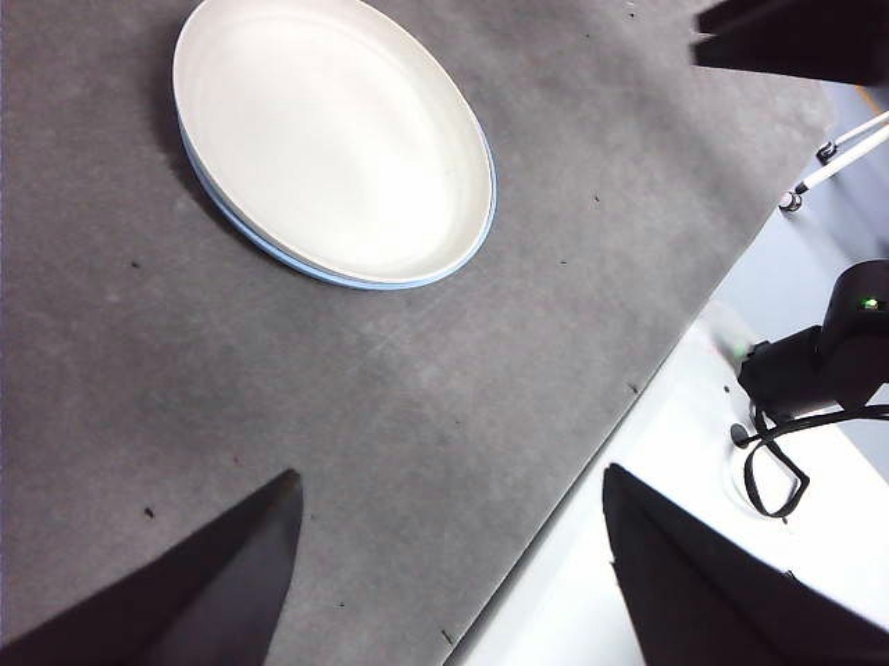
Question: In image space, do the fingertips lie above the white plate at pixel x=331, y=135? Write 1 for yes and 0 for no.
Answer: 0

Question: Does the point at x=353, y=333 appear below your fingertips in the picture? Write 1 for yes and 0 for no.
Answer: 0

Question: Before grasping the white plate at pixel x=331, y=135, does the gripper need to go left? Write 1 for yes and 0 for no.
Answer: 1

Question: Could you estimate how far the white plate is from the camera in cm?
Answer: 40.3cm

